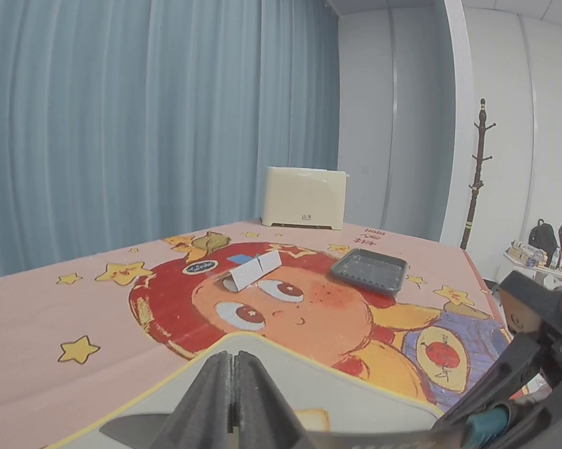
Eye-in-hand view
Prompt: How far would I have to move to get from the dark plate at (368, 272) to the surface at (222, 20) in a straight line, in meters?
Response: roughly 1.365 meters

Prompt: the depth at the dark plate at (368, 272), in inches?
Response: Maybe 15.6 inches.

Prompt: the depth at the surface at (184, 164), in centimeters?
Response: Roughly 102.2 centimeters from the viewpoint.

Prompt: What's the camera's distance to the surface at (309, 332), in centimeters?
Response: Around 23.6 centimeters.

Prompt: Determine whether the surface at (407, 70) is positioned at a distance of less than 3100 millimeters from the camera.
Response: Yes.

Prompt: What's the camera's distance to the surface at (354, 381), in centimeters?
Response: Looks like 17.3 centimeters.

